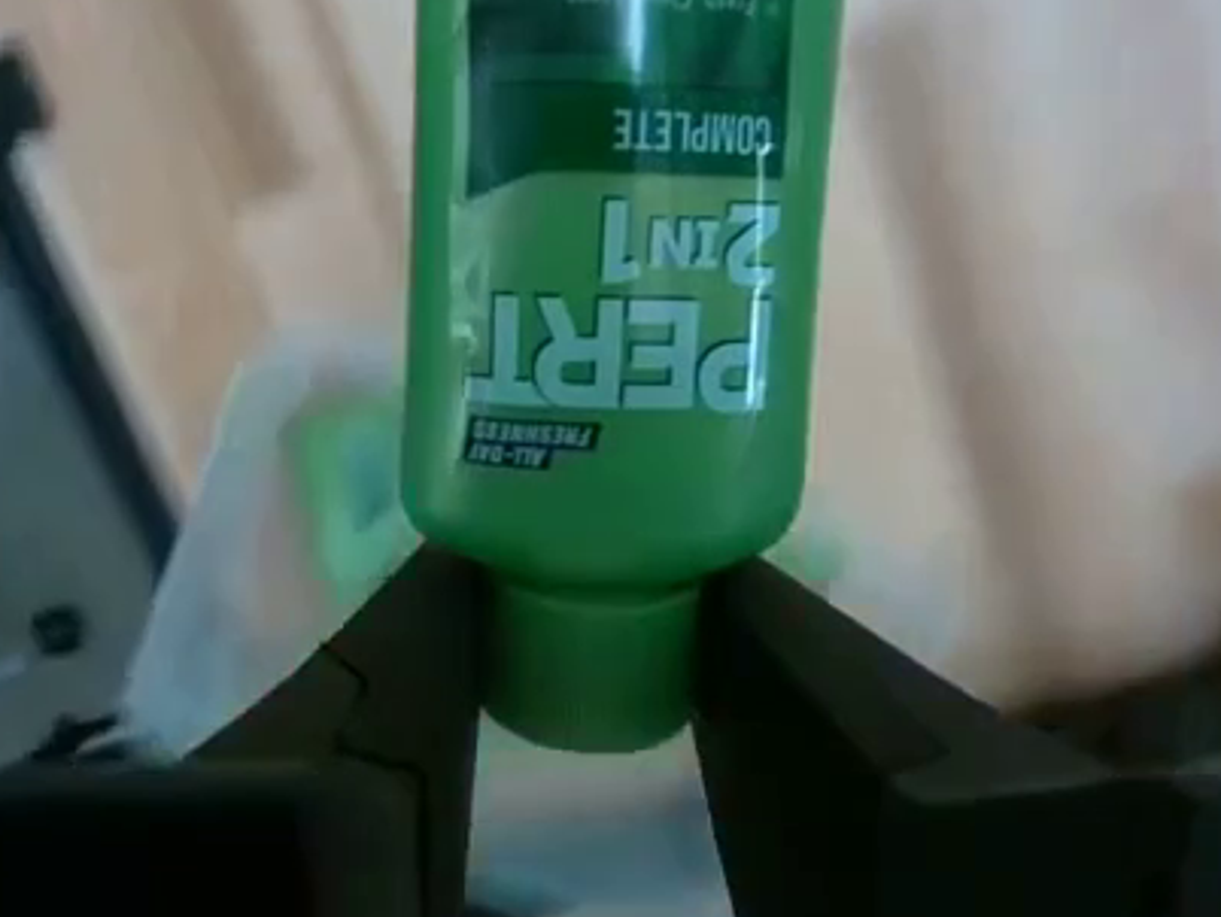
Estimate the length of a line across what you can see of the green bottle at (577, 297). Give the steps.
Actual size: about 3.5 cm
Opposite edges: (412, 293), (816, 304)
Size in pixels = sqrt((816 - 412)^2 + (304 - 293)^2) = 404 px
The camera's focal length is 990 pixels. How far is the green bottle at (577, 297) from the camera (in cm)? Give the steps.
Distance = focal length * actual size / size in pixels = 990 * 3.5 / 404 = 8.6 cm
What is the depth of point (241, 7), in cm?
27.7
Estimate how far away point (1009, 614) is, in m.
0.30
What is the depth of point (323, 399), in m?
0.31
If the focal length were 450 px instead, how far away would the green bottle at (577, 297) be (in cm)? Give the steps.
Distance = focal length * actual size / size in pixels = 450 * 3.5 / 404 = 3.9 cm
